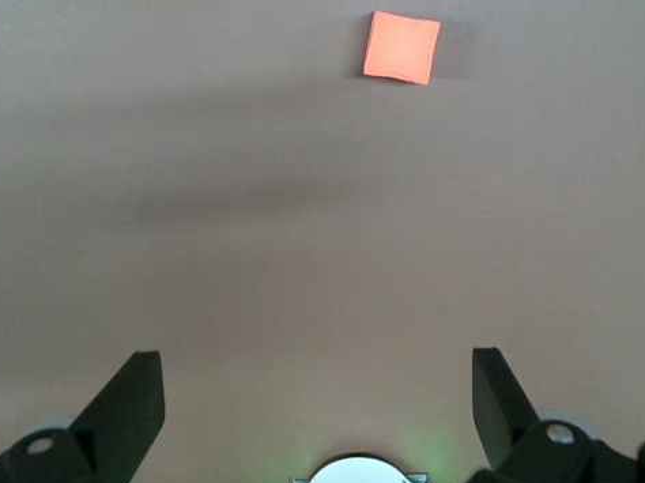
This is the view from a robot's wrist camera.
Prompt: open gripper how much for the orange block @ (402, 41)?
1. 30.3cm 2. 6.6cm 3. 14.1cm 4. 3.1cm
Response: 2

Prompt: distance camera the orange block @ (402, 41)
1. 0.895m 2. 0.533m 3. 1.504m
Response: 2

